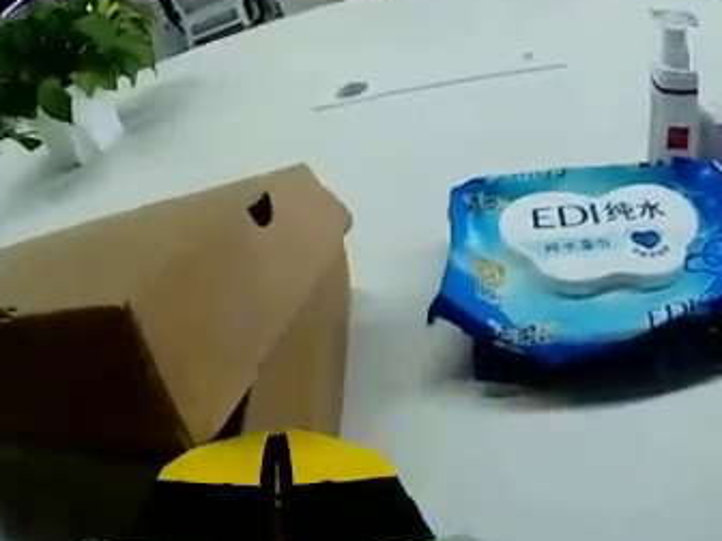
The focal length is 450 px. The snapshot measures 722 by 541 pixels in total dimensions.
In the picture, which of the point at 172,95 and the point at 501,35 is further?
the point at 172,95

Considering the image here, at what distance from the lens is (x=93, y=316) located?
3.21 inches

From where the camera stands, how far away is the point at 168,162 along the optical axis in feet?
1.671

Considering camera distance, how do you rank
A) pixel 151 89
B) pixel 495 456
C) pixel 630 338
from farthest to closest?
pixel 151 89 → pixel 495 456 → pixel 630 338

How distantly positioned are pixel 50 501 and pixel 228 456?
220 millimetres

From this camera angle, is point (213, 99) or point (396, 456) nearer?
point (396, 456)

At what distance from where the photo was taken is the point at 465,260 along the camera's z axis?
21.3 centimetres

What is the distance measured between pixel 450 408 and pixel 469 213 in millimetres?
103

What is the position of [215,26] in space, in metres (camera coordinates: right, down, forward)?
(-0.983, -1.746, 2.778)

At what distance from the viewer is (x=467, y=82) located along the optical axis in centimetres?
44.0

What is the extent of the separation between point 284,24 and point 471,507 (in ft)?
3.243

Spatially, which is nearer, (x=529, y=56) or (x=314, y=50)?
(x=529, y=56)

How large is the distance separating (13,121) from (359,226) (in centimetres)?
58.2

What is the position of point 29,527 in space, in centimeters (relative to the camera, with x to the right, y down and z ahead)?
(-19.3, 16.8, 19.1)

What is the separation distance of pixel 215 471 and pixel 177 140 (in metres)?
0.559

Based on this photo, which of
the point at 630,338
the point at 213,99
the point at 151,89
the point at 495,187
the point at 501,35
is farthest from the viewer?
the point at 151,89

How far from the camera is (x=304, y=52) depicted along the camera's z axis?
2.214ft

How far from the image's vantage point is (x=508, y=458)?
0.181 m

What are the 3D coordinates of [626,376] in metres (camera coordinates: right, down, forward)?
(0.130, 0.052, 0.188)

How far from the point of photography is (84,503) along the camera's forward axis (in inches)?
7.93

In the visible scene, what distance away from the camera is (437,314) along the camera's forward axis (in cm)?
20.1

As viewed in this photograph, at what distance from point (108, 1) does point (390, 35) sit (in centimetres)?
44.8

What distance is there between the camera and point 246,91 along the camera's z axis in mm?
613
